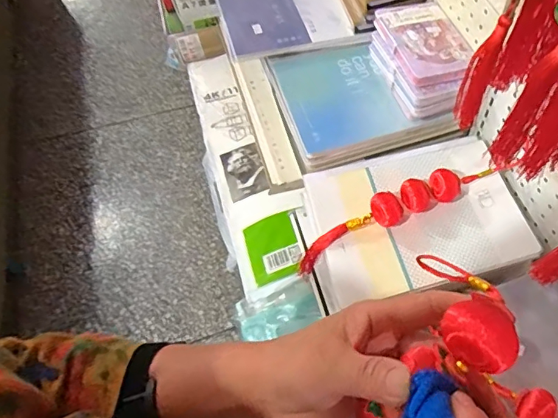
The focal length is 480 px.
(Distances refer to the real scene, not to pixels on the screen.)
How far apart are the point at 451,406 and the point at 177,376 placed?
183mm

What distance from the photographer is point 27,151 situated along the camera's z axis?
67.48 inches

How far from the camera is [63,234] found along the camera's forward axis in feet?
5.095

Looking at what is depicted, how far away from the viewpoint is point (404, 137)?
0.648m

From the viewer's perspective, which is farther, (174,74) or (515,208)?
(174,74)

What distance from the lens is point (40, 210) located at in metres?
1.597

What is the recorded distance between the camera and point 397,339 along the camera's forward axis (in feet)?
0.987

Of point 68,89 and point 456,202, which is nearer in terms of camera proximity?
point 456,202

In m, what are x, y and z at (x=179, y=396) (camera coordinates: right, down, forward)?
(-0.059, 0.117, 0.337)

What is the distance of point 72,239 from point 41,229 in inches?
3.54

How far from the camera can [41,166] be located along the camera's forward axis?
66.68 inches

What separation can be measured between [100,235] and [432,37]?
122.2cm

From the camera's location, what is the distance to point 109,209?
158.8 centimetres

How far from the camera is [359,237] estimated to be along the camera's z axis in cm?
58.1

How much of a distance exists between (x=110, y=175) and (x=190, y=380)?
4.565 ft

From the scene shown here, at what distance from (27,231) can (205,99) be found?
824 mm

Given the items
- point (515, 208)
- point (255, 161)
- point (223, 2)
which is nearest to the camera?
point (515, 208)

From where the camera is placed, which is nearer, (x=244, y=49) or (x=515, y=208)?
(x=515, y=208)

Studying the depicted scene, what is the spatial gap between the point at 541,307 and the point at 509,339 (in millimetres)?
331

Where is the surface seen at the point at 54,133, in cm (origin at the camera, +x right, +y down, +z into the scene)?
(-72.5, -26.2, 174.3)

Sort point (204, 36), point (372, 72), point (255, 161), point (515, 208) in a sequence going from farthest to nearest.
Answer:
point (204, 36) > point (255, 161) > point (372, 72) > point (515, 208)

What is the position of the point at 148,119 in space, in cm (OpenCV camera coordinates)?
(-43.1, -31.3, 173.1)

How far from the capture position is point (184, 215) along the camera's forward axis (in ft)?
5.123
